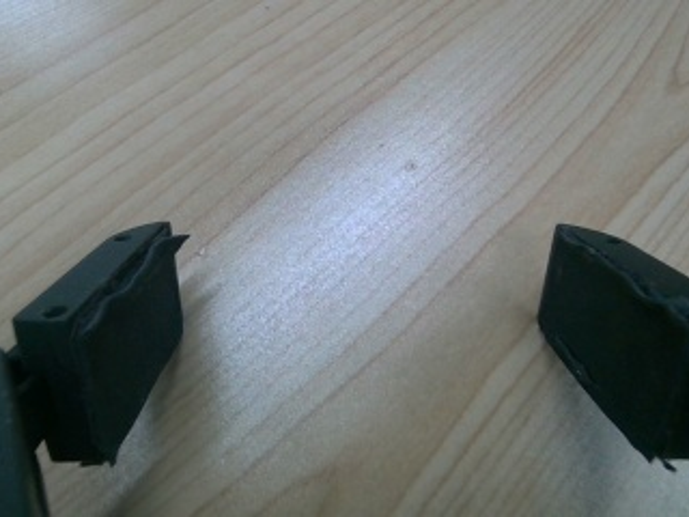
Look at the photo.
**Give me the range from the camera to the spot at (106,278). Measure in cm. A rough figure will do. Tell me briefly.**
Looking through the camera, the spot at (106,278) is about 7 centimeters away.

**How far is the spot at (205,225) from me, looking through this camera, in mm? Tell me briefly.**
The distance from the camera to the spot at (205,225) is 113 millimeters.

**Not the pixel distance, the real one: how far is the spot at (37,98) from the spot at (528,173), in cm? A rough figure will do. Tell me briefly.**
Going straight from the spot at (37,98) to the spot at (528,173) covers 14 centimeters.

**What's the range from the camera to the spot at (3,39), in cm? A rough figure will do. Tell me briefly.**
The camera sees the spot at (3,39) at a depth of 14 centimeters.

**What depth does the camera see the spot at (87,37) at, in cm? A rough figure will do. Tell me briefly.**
The camera sees the spot at (87,37) at a depth of 14 centimeters.

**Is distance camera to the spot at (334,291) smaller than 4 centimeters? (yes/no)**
No.

